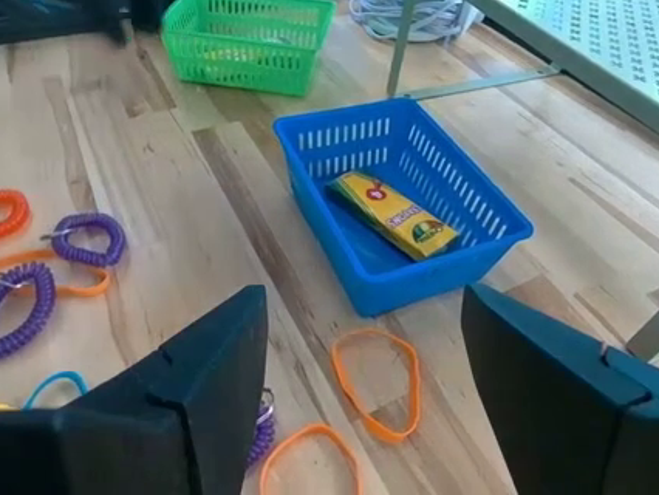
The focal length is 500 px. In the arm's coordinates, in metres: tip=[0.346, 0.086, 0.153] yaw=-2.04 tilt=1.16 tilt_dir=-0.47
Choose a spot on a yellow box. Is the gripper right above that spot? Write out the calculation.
Yellow box: at (395, 215)
Spot straight below the gripper: below the image
Gap right in the image ≈ 0.038 m
Gap up in the image ≈ 0.184 m
Image right, in the arm's axes = (cos(yaw), sin(yaw)) = (cos(-2.04), sin(-2.04)) = (-0.452, -0.892)
Image up, in the arm's axes = (-sin(yaw), cos(yaw)) = (0.892, -0.452)
Move = gap right × image right + gap up × image up = 0.038 × (-0.452, -0.892) + 0.184 × (0.892, -0.452) = (0.147, -0.117) m
New position = tip + move = (0.346, 0.086) + (0.147, -0.117) = (0.493, -0.031) m
Distance to move = √(0.147² + (-0.117)²) = 0.188 m
Lined up (within 0.02 m)? 0.188 ≥ 0.02, so no
